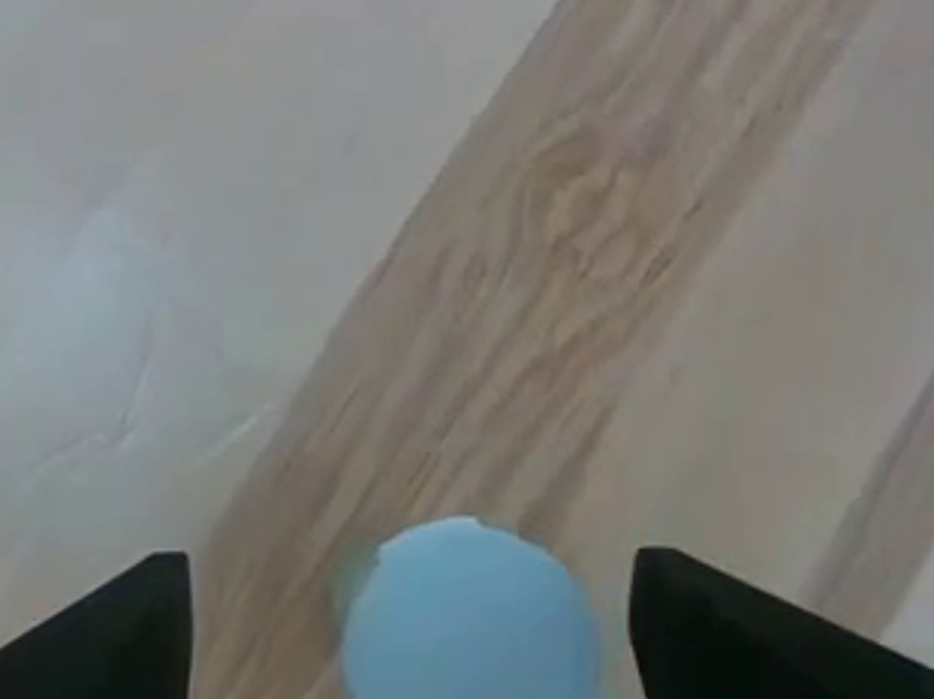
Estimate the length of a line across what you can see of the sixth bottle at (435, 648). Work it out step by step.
Actual size ≈ 2.9 cm
Edge pixels: (342, 640), (603, 664)
Apparent size = √((603 − 342)² + (664 − 640)²) = 262 px
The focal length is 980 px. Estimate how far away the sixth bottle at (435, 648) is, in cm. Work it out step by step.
Depth = focal length × actual size / apparent size = 980 × 2.9 / 262 = 10.8 cm
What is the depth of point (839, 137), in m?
0.17
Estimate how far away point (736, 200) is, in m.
0.17
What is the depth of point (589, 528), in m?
0.16
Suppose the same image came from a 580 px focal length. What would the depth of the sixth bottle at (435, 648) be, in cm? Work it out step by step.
Depth = focal length × actual size / apparent size = 580 × 2.9 / 262 = 6.4 cm
